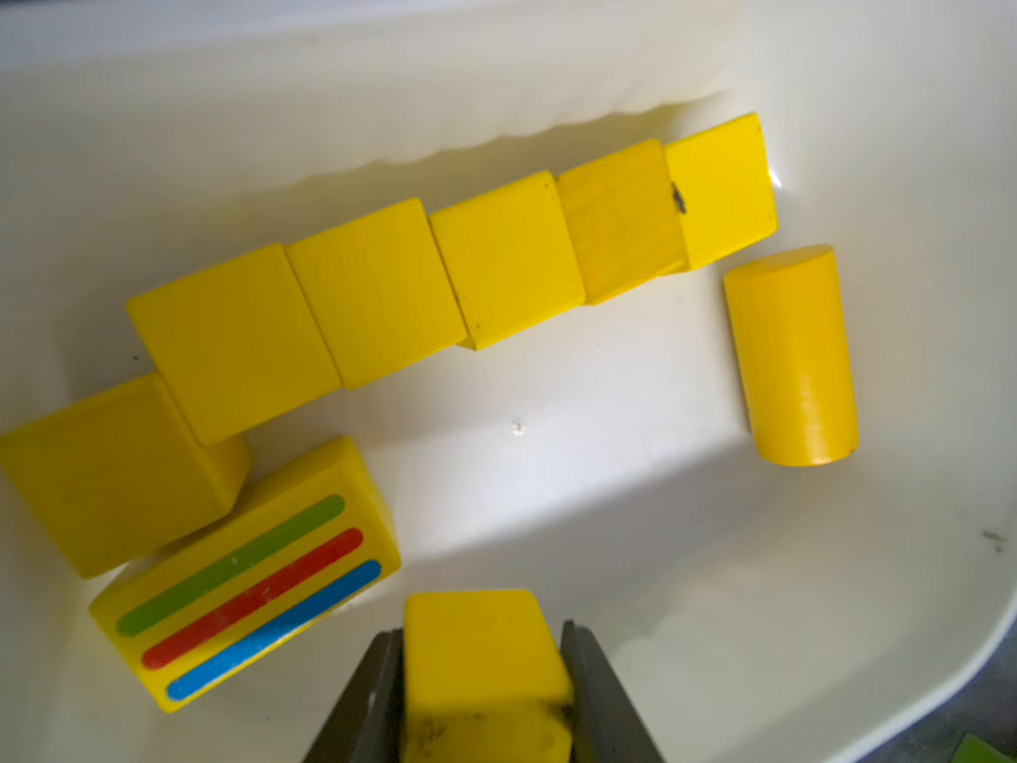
Query: Is the small yellow block at (370, 269) less than 0.01 m in width? Return JSON.
Result: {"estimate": false}
Query: The small yellow block at (370, 269): which way does the yellow cylinder have to move to get there, right or left? Return JSON.
Result: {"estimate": "left"}
